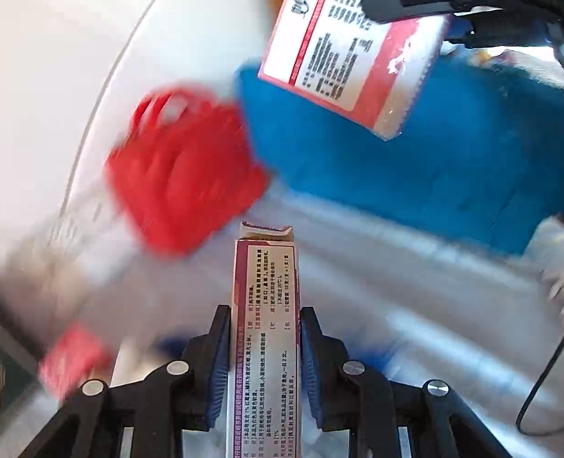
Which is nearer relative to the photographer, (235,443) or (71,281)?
(235,443)

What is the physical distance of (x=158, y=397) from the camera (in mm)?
59

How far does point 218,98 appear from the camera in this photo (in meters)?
0.66

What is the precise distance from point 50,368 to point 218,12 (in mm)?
843

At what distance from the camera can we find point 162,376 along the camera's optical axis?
0.07 metres

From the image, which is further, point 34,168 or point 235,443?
point 34,168

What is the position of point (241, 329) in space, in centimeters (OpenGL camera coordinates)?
(-1.6, -4.1, -10.8)

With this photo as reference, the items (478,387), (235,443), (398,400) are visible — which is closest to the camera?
(398,400)

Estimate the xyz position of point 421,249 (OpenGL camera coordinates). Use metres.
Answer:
(0.236, -0.033, -0.438)

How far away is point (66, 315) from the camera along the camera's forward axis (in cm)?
42.2

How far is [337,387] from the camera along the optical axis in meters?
0.07

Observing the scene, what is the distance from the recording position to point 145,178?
1.308 ft

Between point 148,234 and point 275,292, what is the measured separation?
1.369 ft

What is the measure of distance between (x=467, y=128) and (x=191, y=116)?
1.460ft

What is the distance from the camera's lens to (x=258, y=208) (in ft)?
2.00

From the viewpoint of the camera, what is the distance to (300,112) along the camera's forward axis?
427 mm

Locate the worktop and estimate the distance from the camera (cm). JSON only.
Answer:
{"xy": [425, 299], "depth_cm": 35.9}

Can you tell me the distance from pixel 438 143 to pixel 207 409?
0.38 m
